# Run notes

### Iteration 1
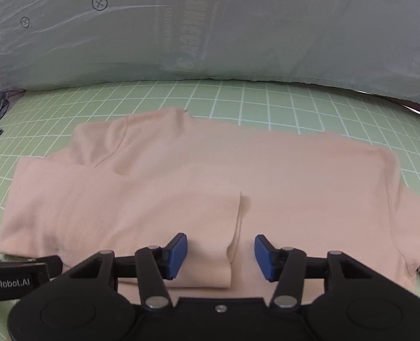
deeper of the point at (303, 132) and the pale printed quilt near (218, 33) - the point at (303, 132)
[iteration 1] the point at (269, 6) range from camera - 20.5 cm

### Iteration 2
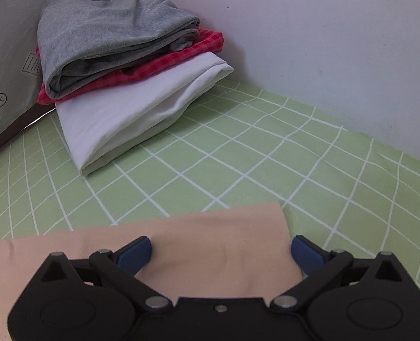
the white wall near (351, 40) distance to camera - 18.6 cm
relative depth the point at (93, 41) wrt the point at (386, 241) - 5.5 cm
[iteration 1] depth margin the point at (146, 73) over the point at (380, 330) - 29.2 cm

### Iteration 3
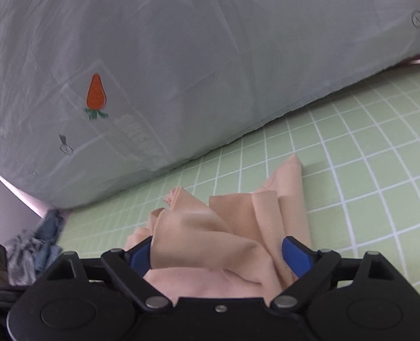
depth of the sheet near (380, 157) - 18.1 cm
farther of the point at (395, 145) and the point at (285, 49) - the point at (285, 49)
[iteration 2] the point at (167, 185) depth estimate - 20.3 cm
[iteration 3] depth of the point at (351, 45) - 20.7 cm
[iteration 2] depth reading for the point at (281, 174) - 20.3 cm
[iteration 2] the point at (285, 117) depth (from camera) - 27.8 cm
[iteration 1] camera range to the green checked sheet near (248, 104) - 35.7 cm
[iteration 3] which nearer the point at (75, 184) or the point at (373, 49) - the point at (373, 49)
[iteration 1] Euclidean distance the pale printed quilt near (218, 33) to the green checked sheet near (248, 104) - 13.8 cm
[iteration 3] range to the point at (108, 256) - 8.3 cm
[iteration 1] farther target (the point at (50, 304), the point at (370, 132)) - the point at (370, 132)
